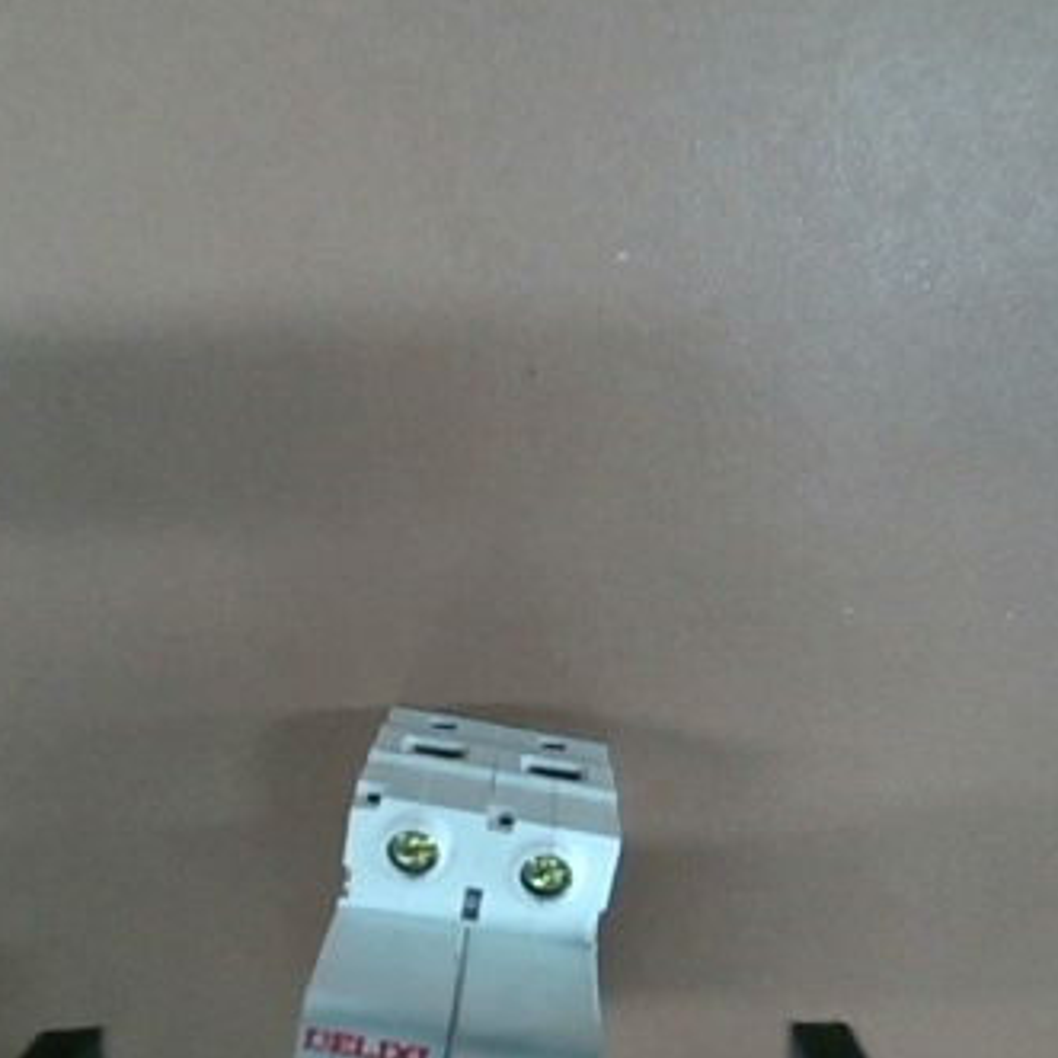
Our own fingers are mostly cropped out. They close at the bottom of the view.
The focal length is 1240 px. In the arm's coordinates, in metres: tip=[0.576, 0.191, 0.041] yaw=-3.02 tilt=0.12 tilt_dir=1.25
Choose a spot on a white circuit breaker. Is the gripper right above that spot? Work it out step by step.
White circuit breaker: at (445, 1050)
Spot straight below the gripper: (447, 1056)
Error right in the picture ≈ 0.001 m
Error up in the picture ≈ 0.009 m
Picture right, in the arm's axes = (cos(yaw), sin(yaw)) = (cos(-3.02), sin(-3.02)) = (-0.993, -0.121)
Picture up, in the arm's axes = (-sin(yaw), cos(yaw)) = (0.121, -0.993)
Move = error right × picture right + error up × picture up = 0.001 × (-0.993, -0.121) + 0.009 × (0.121, -0.993) = (0.000, -0.009) m
Target = tip + move = (0.576, 0.191) + (0.000, -0.009) = (0.576, 0.182) m
Distance to move = √(0.000² + (-0.009)²) = 0.009 m
Lined up (within 0.02 m)? 0.009 < 0.02, so yes
